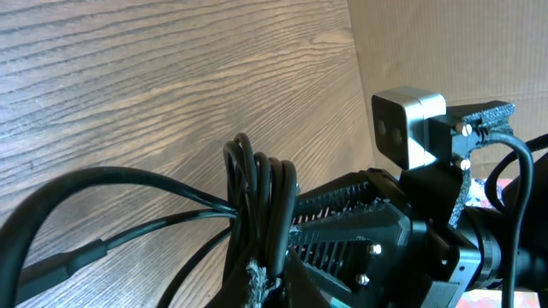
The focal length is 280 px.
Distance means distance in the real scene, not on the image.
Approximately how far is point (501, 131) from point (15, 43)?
293 mm

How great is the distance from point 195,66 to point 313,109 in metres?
0.279

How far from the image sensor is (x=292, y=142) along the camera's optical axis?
45.9 cm

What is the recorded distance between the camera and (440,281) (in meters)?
0.142

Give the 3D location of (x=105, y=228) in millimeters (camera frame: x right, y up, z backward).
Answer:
(-135, -59, -220)

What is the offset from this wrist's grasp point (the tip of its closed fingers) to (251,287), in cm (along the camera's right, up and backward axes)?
(-0.4, 0.4, 3.4)

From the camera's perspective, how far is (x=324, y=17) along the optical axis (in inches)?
22.90

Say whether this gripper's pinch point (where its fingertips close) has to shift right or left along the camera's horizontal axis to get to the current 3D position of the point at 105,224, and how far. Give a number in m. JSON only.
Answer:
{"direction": "left", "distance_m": 0.134}

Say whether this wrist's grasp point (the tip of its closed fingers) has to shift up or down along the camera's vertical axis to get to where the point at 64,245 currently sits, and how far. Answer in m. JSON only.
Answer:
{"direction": "down", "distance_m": 0.032}

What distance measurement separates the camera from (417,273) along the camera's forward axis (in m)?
0.153

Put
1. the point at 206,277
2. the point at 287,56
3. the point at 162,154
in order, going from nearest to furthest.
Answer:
1. the point at 162,154
2. the point at 206,277
3. the point at 287,56

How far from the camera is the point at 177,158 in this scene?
278 millimetres

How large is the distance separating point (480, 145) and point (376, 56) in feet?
2.179

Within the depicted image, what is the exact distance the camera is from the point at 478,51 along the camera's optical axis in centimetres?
61.9

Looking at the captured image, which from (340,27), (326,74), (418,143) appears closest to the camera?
(418,143)

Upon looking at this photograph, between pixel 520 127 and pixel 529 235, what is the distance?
64.2 cm

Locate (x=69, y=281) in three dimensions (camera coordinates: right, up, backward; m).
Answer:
(-0.149, -0.092, -0.199)

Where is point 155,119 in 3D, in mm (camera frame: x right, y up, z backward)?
(-111, 33, -259)

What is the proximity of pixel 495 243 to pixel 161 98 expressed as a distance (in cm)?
28.3

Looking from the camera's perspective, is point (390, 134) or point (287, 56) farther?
point (287, 56)

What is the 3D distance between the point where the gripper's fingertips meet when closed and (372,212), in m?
0.079

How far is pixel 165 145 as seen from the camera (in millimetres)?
266

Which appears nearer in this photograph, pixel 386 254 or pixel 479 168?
pixel 386 254

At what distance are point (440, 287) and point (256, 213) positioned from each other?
0.377ft

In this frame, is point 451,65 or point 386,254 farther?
point 451,65

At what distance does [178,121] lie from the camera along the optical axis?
0.915 feet

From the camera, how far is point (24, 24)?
182 mm
